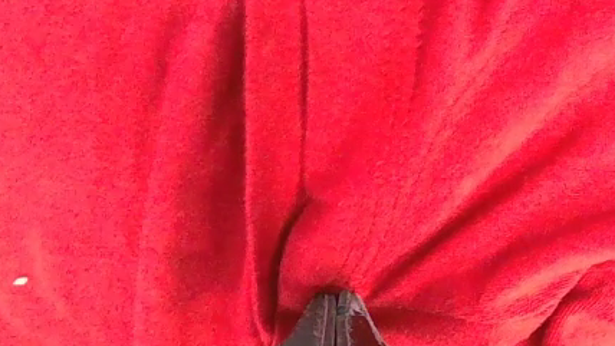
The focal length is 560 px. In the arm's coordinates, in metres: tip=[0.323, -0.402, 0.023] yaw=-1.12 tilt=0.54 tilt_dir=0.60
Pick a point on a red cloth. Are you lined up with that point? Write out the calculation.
Red cloth: at (164, 114)
Going straight down, the gripper lands at: (337, 308)
Error right in the image ≈ -0.040 m
Error up in the image ≈ 0.051 m
Image right, in the arm's axes = (cos(yaw), sin(yaw)) = (cos(-1.12), sin(-1.12)) = (0.436, -0.900)
Image up, in the arm's axes = (-sin(yaw), cos(yaw)) = (0.900, 0.436)
Move = error right × image right + error up × image up = -0.040 × (0.436, -0.900) + 0.051 × (0.900, 0.436) = (0.028, 0.058) m
Target = tip + move = (0.323, -0.402) + (0.028, 0.058) = (0.351, -0.344) m
Length of the move = √(0.028² + 0.058²) = 0.064 m
Lined up (within 0.02 m)? 0.064 ≥ 0.02, so no
